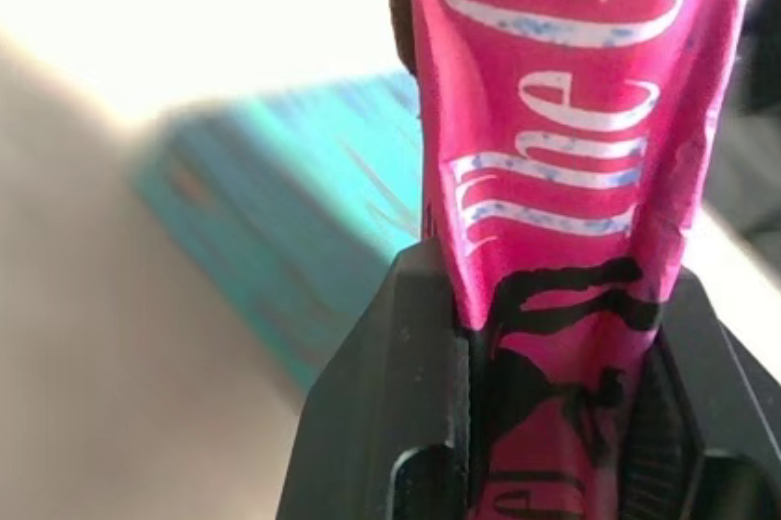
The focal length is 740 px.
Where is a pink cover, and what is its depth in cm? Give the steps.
Pixel: (571, 95)
Endpoints: (427, 181), (700, 189)
Apparent size = sqrt((700 - 427)^2 + (189 - 181)^2) = 273 px
Real size ≈ 2.3 cm
Depth = focal length * real size / apparent size = 740 * 2.3 / 273 = 6.2 cm
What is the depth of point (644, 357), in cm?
6.8
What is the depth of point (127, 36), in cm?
26.1
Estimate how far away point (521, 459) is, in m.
0.073
